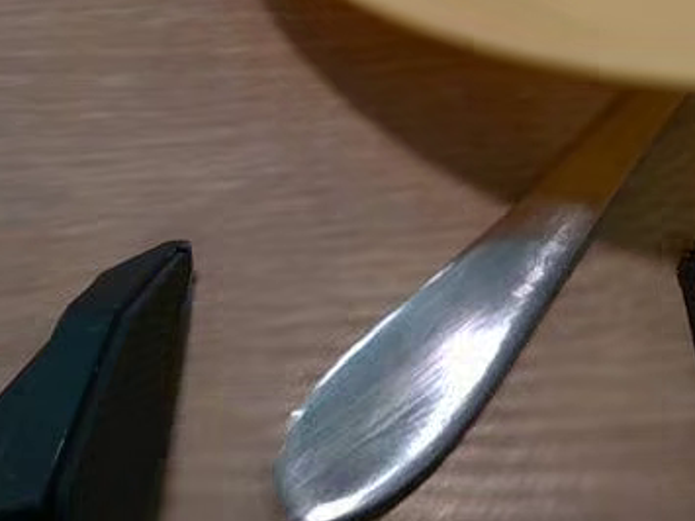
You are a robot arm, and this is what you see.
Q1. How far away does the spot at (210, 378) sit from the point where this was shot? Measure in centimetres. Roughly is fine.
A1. 10 cm

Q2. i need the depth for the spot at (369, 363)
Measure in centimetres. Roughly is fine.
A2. 10 cm

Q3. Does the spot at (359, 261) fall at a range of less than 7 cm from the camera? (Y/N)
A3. N

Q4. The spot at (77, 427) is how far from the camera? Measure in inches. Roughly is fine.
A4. 3 in

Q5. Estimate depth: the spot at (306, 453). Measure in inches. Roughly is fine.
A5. 4 in

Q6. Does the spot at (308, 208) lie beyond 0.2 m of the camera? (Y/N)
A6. N

